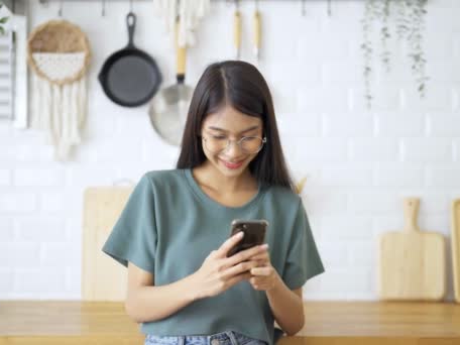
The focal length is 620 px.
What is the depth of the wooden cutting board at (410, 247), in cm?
190.9
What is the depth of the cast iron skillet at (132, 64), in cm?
192.5
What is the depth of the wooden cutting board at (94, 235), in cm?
190.0
